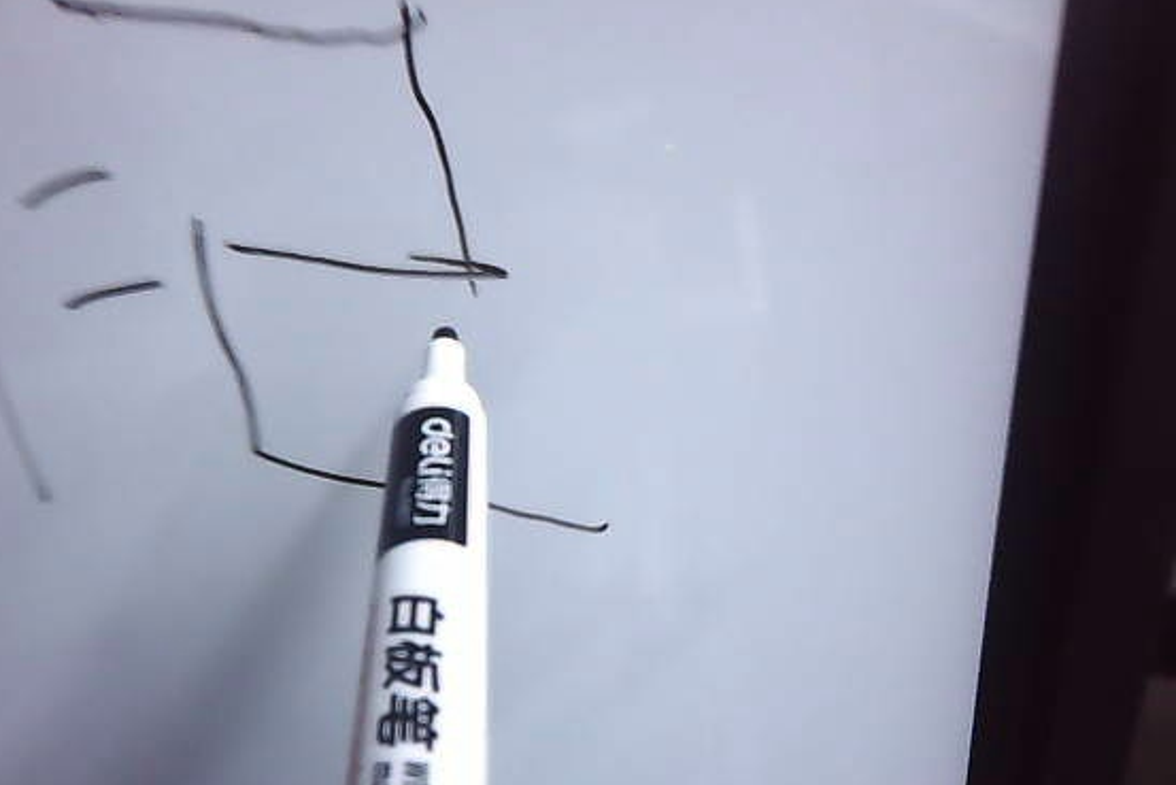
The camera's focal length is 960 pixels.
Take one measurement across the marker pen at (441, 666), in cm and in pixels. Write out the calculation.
Physical size ≈ 1.4 cm
Edge pixels: (364, 656), (486, 673)
Size in pixels = √((486 − 364)² + (673 − 656)²) = 123 px
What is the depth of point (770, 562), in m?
0.27
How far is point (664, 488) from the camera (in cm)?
26.4
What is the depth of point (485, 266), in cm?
23.5
